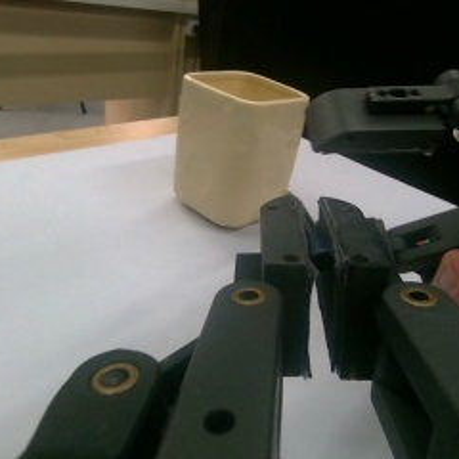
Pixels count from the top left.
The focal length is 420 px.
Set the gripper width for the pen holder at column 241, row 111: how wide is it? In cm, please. ~9.8 centimetres
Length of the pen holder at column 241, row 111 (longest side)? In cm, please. ~13.9 centimetres
